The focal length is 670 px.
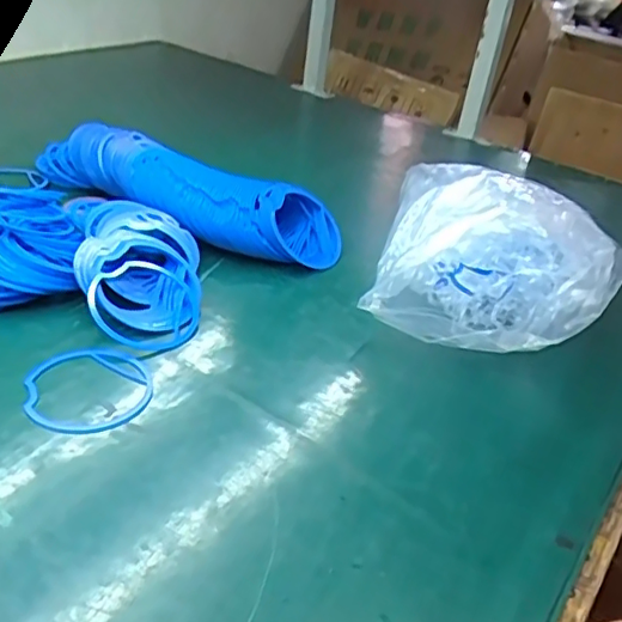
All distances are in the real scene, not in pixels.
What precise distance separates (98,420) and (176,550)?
0.413 ft

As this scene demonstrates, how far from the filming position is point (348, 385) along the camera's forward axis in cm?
53.7

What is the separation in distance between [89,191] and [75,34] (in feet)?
2.152

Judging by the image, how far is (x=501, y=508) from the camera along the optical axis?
446mm

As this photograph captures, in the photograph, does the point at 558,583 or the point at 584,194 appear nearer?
the point at 558,583

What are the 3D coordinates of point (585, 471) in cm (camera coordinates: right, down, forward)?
(20.3, 11.9, 49.2)

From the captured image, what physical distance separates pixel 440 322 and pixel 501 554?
228 millimetres

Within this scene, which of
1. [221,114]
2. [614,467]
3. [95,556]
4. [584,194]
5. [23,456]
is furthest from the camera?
[221,114]

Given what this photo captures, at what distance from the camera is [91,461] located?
0.439 metres

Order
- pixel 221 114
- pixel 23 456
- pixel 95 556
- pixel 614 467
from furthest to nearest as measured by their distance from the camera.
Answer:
1. pixel 221 114
2. pixel 614 467
3. pixel 23 456
4. pixel 95 556

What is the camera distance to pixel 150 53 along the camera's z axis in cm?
126.0

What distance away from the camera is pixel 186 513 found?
417 mm

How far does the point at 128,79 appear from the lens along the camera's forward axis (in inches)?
50.32

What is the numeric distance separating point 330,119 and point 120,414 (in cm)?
91.4

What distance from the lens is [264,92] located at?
4.248ft

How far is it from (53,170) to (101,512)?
0.507m

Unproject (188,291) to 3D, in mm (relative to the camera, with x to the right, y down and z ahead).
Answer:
(-111, -18, 603)

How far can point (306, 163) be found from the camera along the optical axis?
134.4cm

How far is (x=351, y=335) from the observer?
1.958ft

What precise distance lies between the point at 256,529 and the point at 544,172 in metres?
0.861

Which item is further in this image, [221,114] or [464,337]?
[221,114]

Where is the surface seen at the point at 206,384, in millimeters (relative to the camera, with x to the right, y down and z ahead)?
(-82, 57, 520)

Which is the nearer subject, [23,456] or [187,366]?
[23,456]
